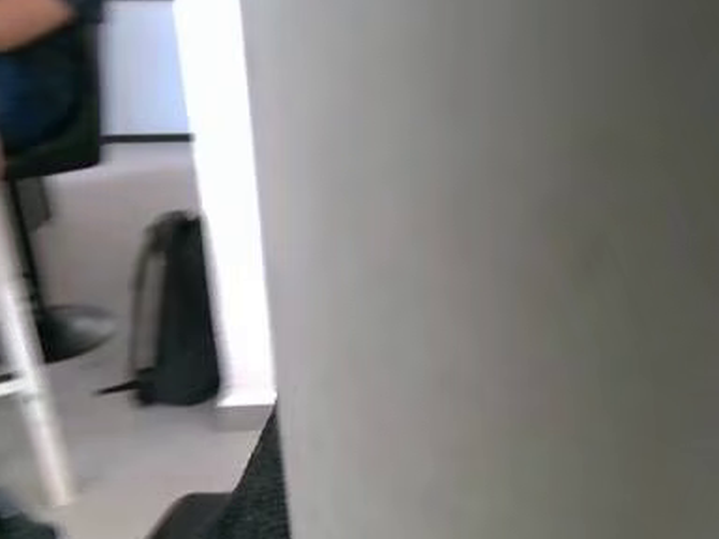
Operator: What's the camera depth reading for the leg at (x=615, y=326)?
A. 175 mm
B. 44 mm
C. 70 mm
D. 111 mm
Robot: B
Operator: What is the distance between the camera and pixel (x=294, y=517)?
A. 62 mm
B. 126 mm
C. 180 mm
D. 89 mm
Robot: A
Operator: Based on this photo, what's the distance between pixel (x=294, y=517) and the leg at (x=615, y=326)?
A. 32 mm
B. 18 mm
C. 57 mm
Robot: A
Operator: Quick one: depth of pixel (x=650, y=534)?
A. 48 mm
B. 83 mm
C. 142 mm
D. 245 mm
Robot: A
